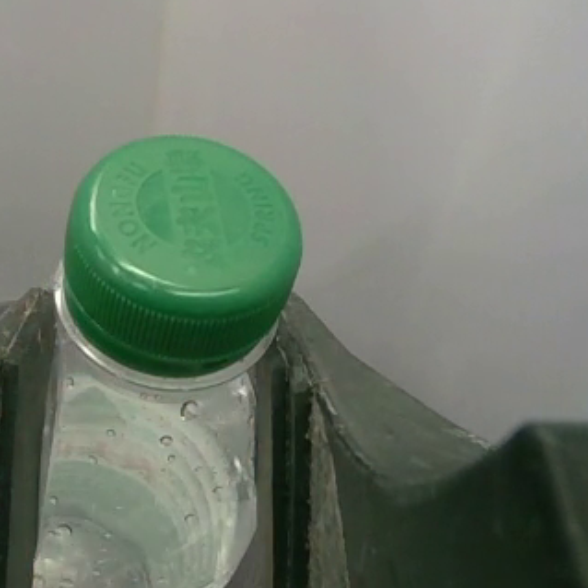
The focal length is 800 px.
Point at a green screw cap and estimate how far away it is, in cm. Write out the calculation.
Position in the image: (183, 223)
Endpoints: (162, 374), (201, 138)
Apparent size = sqrt((201 - 162)**2 + (374 - 138)**2) = 239 px
Real size ~ 3.4 cm
Depth = focal length * real size / apparent size = 800 * 3.4 / 239 = 11.4 cm
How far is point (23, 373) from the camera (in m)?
0.10
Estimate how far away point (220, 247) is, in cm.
10.5
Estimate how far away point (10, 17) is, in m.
0.47
